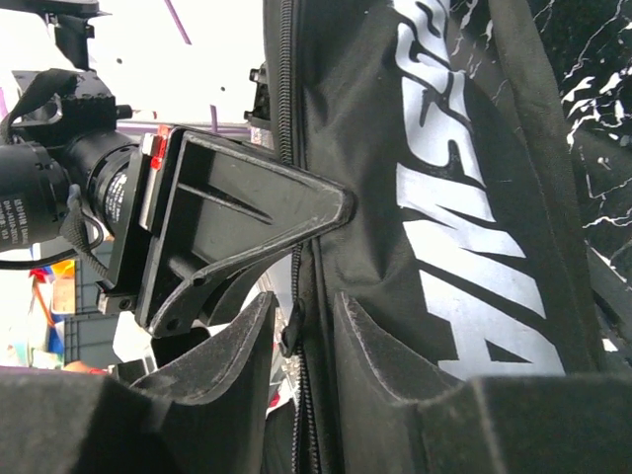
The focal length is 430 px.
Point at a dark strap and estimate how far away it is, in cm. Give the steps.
Pixel: (53, 79)
Edges: (0, 133), (65, 70)
Span in the image = √((65 − 0)² + (133 − 70)²) = 91 px
Real span ≈ 5.8 cm
Distance from the camera = focal length × real span / span in the image = 430 × 5.8 / 91 = 27.4 cm
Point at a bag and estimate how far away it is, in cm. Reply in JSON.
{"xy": [454, 257], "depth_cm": 15.9}
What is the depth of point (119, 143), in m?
0.256
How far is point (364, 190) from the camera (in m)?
0.168
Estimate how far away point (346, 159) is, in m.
0.173
